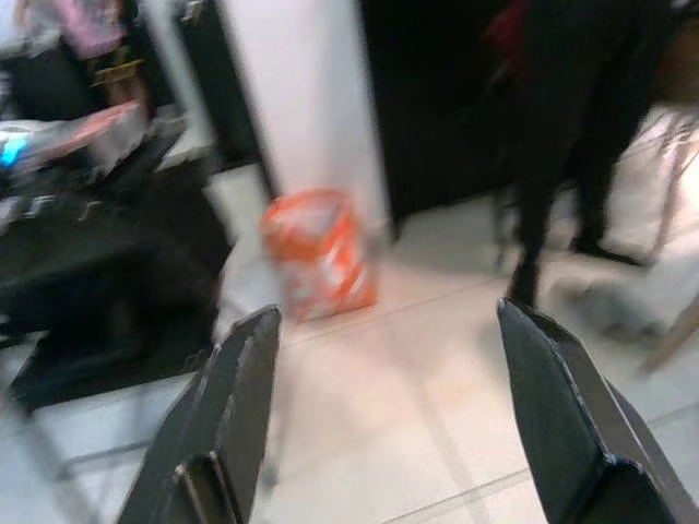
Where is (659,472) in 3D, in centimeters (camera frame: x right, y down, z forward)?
(4.2, 3.0, 6.2)

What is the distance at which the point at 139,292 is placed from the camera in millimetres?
805

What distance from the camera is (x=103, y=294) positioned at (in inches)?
31.16

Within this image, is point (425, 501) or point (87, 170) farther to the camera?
point (425, 501)

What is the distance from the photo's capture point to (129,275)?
0.79 meters

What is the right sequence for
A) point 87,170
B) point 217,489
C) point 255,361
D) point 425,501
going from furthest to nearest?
point 425,501 → point 87,170 → point 255,361 → point 217,489

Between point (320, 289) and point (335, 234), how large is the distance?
6.88 inches

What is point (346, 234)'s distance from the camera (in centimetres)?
120.3

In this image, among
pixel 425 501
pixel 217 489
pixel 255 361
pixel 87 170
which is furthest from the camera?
pixel 425 501

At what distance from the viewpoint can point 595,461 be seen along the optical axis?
6.6cm

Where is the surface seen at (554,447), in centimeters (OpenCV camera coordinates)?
(3.5, 3.4, 7.8)

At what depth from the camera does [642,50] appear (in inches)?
37.60

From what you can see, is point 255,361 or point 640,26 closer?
point 255,361

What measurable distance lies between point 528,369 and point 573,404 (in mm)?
20

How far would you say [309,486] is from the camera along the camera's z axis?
0.92 m

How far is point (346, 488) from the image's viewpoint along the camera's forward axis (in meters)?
0.91

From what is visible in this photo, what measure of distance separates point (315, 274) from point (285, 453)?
45.2 cm

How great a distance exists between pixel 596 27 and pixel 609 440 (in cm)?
107.2

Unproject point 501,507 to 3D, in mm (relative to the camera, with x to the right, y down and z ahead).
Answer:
(280, 475, 836)

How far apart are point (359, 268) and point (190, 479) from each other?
3.969ft

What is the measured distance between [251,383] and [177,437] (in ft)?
0.06

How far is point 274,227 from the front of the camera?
1.22 meters

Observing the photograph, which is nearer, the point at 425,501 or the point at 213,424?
the point at 213,424
